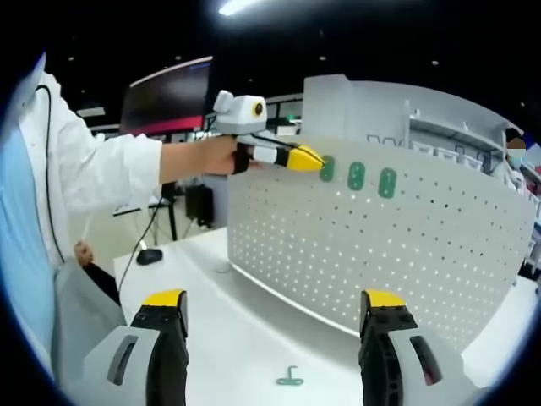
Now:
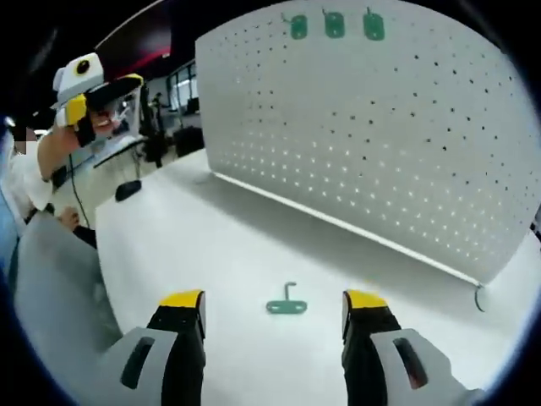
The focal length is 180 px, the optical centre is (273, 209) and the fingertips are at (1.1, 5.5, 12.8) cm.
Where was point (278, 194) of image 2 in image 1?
[288, 296]
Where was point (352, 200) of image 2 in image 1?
[348, 303]
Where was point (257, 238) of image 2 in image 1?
[267, 331]
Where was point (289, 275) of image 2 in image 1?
[292, 362]
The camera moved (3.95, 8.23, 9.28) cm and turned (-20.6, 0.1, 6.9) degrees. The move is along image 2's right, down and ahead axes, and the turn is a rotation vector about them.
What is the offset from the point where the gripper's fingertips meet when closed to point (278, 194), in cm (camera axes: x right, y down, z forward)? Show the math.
Match in image 1: (288, 296)
Lens distortion: too large to triangulate
Depth by eye ≈ 34.8 cm
Right of the camera = (x - centre x) × depth / focal length = (278 - 273) × 34.8 / 180 = 1.0 cm
Down from the camera = (y - centre y) × depth / focal length = (194 - 209) × 34.8 / 180 = -2.9 cm
Offset = (right, down, depth) - fingertips = (1.0, -2.9, 34.8) - (1.1, 5.5, 12.8) = (-0.1, -8.4, 22.0) cm
Between the fingers? no
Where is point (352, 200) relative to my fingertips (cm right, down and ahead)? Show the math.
Match in image 1: (348, 303)
Lens distortion: too large to triangulate
Depth by eye ≈ 25.5 cm
Right of the camera ≈ 12.1 cm
Down from the camera ≈ -1.4 cm
Offset = (right, down, depth) - fingertips = (12.1, -1.4, 25.5) - (1.1, 5.5, 12.8) = (11.0, -6.9, 12.7) cm
Between the fingers? no
